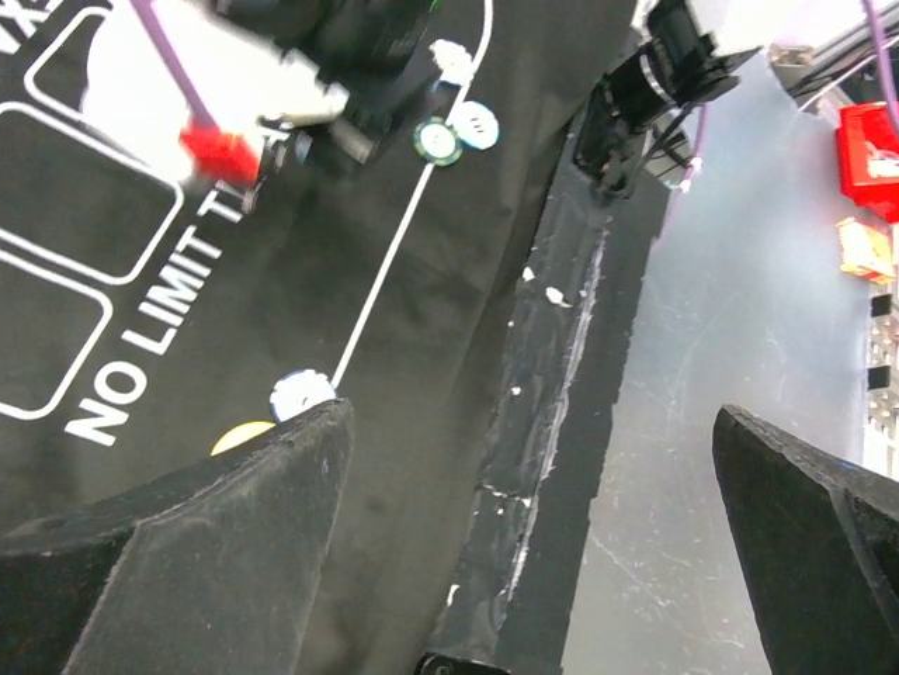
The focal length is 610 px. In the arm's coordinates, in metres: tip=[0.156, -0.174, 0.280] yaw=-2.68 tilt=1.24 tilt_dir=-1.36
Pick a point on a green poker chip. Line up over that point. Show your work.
Green poker chip: at (437, 139)
Spot straight below the gripper: (277, 475)
Gap right in the image ≈ 0.087 m
Gap up in the image ≈ 0.257 m
Image right, in the arm's axes = (cos(yaw), sin(yaw)) = (cos(-2.68), sin(-2.68)) = (-0.895, -0.445)
Image up, in the arm's axes = (-sin(yaw), cos(yaw)) = (0.445, -0.895)
Move = gap right × image right + gap up × image up = 0.087 × (-0.895, -0.445) + 0.257 × (0.445, -0.895) = (0.037, -0.269) m
Goal = tip + move = (0.156, -0.174) + (0.037, -0.269) = (0.193, -0.443) m
Distance to move = √(0.037² + (-0.269)²) = 0.272 m
Lined up already (within 0.02 m)? 0.272 ≥ 0.02, so no
